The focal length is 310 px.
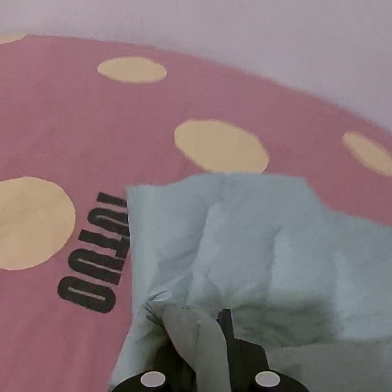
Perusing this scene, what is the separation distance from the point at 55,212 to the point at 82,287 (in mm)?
75

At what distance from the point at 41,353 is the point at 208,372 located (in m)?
0.136

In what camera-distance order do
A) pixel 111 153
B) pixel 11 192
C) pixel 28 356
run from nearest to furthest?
pixel 28 356 < pixel 11 192 < pixel 111 153

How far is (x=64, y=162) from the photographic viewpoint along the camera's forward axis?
280 millimetres

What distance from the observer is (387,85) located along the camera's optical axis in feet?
1.688

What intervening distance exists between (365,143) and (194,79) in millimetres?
304

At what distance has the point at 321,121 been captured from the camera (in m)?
0.479

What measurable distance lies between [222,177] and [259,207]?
4.5cm

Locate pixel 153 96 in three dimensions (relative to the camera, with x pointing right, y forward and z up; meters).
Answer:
(-0.058, 0.405, 0.138)

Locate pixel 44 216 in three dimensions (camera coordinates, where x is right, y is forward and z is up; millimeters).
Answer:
(-124, 230, -13)

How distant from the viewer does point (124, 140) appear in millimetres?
321

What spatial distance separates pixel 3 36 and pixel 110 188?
644 mm

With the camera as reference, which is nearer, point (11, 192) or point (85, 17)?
point (11, 192)

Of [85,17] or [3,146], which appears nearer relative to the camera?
[3,146]

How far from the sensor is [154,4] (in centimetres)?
52.8

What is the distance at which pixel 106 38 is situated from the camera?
588 millimetres

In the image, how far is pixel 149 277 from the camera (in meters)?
0.181

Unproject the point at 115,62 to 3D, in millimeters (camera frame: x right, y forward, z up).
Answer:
(-135, 475, 229)

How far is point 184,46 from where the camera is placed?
573 millimetres

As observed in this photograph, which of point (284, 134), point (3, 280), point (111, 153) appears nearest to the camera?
point (3, 280)

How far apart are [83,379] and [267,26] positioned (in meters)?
0.600

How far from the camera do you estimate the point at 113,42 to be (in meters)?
0.557

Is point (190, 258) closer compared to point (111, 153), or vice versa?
point (190, 258)
